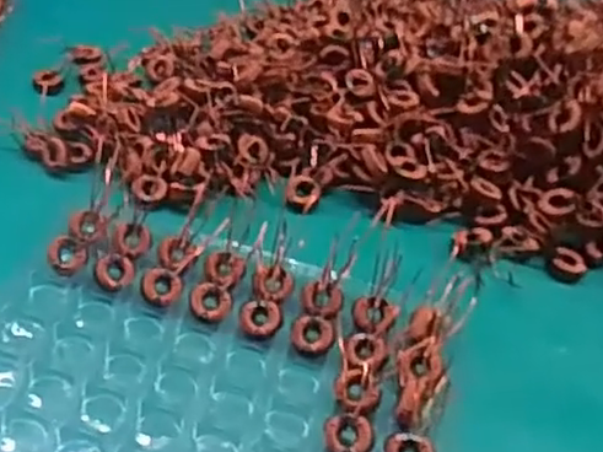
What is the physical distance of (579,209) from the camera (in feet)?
2.123

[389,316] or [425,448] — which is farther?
[389,316]

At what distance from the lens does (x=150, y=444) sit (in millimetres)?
453

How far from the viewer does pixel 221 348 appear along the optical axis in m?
0.506

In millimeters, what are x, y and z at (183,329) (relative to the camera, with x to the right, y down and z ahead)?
(-77, 66, 510)

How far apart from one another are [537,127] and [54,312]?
0.411m

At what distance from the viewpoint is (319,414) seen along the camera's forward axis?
485mm

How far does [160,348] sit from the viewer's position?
1.628 ft

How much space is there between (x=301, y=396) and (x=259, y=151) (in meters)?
0.219

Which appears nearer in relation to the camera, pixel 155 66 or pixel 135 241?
pixel 135 241

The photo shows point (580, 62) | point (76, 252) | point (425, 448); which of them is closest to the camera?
point (425, 448)

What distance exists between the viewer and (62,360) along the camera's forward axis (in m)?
0.472

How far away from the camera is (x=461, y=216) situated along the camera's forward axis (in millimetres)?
667

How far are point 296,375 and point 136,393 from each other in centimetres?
9.9

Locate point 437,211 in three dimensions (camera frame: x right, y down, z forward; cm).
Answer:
(9.8, -1.1, 65.3)

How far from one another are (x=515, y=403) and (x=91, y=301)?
0.282 meters

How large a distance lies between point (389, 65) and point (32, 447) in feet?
1.387

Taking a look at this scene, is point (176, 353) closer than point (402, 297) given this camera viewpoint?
Yes

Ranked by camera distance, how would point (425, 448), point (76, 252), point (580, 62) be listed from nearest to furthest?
point (425, 448) < point (76, 252) < point (580, 62)

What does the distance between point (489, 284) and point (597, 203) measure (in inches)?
4.04

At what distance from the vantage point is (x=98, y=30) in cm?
77.7

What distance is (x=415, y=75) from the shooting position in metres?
0.686

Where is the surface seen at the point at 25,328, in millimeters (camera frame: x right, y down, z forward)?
(-174, 65, 486)
